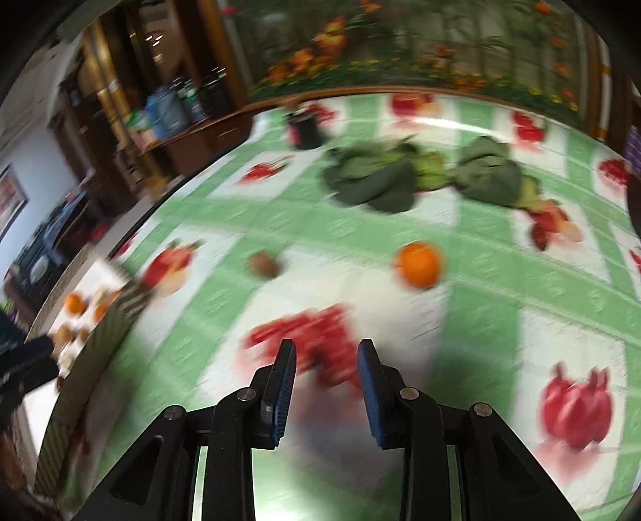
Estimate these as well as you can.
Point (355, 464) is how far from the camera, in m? Depth: 0.106 m.
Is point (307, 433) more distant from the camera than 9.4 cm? Yes.
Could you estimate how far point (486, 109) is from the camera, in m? Somewhere near 0.246 m.
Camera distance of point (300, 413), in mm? 129 mm from the camera.
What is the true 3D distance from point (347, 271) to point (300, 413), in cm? I get 10.6 cm.
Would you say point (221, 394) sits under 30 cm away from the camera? Yes.
